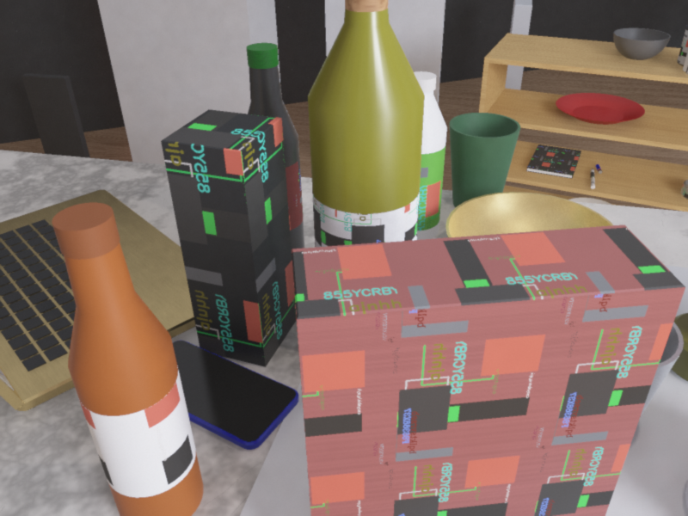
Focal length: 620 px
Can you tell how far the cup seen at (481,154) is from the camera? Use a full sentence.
Measured from the camera, the cup seen at (481,154) is 73.1 cm away.
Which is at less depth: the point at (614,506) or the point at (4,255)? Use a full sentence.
Comparing how far the point at (614,506) and the point at (4,255) are from the camera, the nearer is the point at (614,506).
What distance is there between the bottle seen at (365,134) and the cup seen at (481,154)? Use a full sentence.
The estimated distance from the cup seen at (481,154) to the bottle seen at (365,134) is 32.9 cm.
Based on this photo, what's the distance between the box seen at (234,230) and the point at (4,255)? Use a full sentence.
The straight-line distance between the box seen at (234,230) and the point at (4,255) is 36.4 cm.
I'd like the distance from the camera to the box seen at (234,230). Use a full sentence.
The depth of the box seen at (234,230) is 48.5 cm.
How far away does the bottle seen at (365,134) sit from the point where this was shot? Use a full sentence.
The bottle seen at (365,134) lies at roughly 43.8 cm from the camera.
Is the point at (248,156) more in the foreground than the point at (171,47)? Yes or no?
yes
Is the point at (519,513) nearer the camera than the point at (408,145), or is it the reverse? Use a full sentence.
In this photo, of the point at (519,513) and the point at (408,145), the one closer to the camera is the point at (519,513).
